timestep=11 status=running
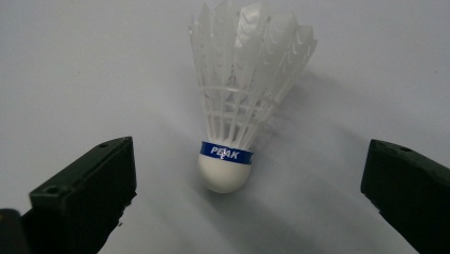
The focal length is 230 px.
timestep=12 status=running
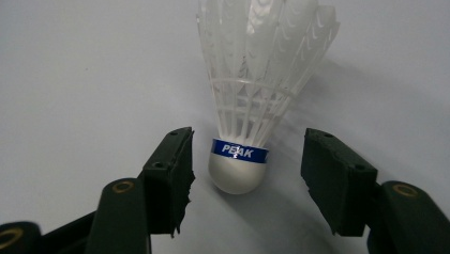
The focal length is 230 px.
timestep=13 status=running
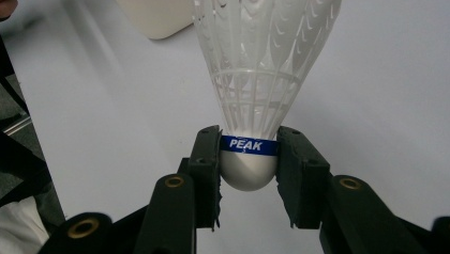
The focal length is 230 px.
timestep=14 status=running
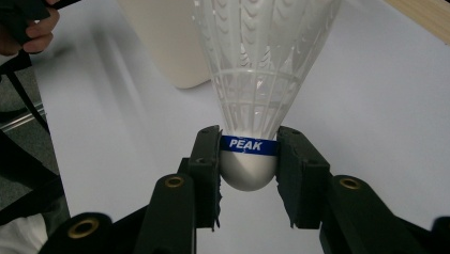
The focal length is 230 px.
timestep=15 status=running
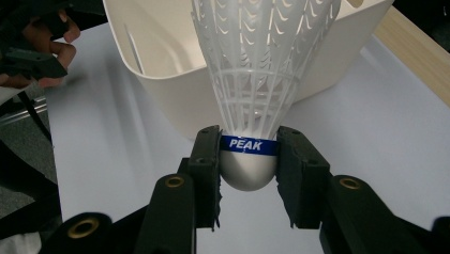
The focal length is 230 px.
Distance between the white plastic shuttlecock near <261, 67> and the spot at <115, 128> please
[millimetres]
298mm

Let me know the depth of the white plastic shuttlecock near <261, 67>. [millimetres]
69mm

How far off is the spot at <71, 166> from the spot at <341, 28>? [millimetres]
343mm

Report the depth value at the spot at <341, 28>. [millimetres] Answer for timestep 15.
197mm

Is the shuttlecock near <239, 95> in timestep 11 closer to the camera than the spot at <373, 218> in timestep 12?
no

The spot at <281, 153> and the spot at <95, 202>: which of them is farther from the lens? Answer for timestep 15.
the spot at <95, 202>

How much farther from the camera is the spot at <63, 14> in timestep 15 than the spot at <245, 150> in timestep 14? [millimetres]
190mm

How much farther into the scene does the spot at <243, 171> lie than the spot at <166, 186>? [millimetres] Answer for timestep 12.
33mm

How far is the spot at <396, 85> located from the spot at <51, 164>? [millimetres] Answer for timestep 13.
361mm

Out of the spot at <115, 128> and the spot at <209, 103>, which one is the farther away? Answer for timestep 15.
the spot at <115, 128>

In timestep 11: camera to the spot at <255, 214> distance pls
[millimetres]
119mm

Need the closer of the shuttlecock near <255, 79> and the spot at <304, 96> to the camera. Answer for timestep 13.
the shuttlecock near <255, 79>

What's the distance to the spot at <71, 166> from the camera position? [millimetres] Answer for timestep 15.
300mm

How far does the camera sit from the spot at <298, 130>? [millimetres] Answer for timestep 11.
130mm

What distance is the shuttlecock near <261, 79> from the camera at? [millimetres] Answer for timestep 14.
71mm

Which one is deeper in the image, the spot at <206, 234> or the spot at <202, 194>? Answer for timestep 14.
the spot at <206, 234>

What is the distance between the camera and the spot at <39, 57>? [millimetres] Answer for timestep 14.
357mm

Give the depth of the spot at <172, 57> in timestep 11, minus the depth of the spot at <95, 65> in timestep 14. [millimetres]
-181mm

